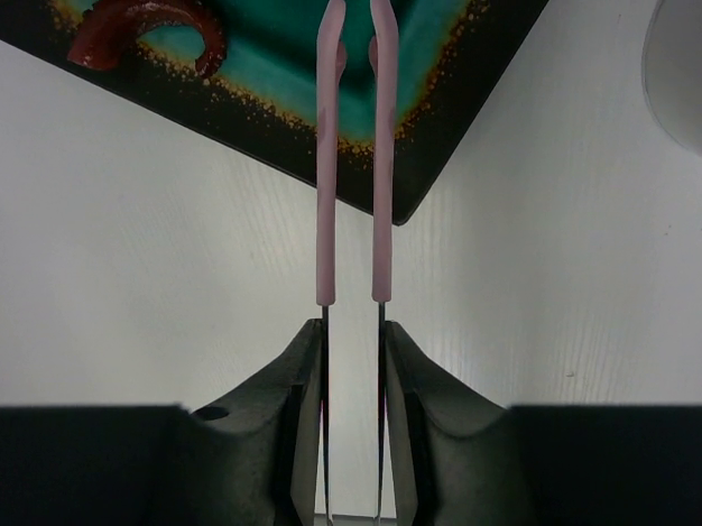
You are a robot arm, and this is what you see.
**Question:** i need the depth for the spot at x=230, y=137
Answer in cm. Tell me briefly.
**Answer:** About 19.8 cm.

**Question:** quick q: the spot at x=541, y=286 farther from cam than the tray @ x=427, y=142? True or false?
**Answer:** true

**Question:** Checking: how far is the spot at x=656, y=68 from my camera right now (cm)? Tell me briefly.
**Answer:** About 17.3 cm from the camera.

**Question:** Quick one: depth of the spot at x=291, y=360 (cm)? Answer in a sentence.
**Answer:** It's roughly 10.4 cm from the lens.

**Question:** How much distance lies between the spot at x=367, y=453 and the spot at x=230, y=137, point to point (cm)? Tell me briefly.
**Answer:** 26.7 cm or so.

